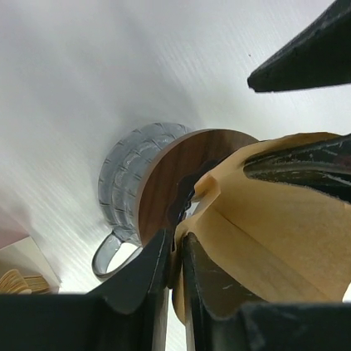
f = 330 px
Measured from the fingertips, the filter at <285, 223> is 6.3 centimeters away.
